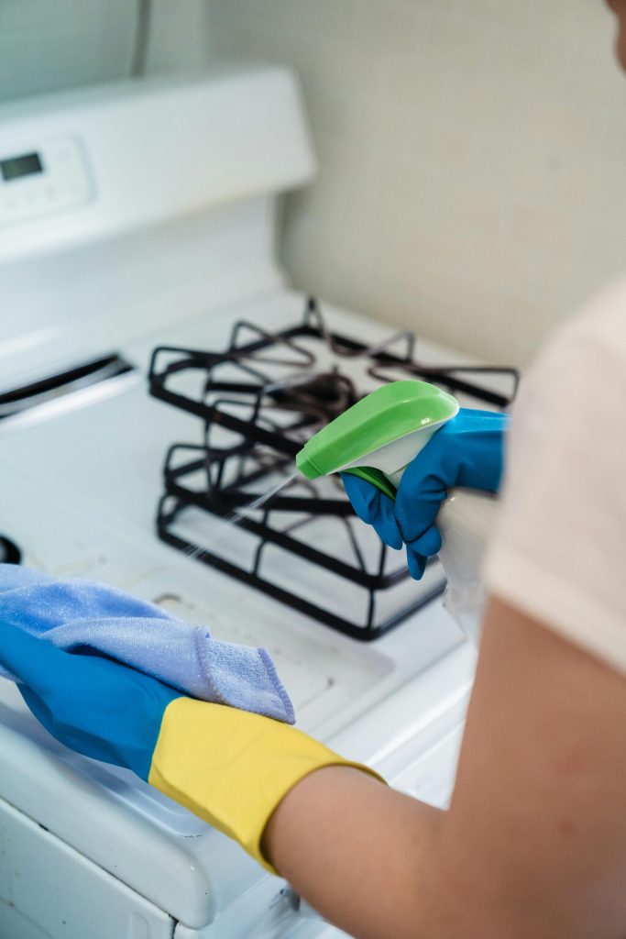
Prompt: What would a ruler say the yellow glove cuff near (233, 766) is, lengthwise (cm)?
Response: It comes to about 13.9 cm.

Prompt: Estimate depth: the spray bottle near (386, 463). Use cm.
Response: It's 116.0 cm away.

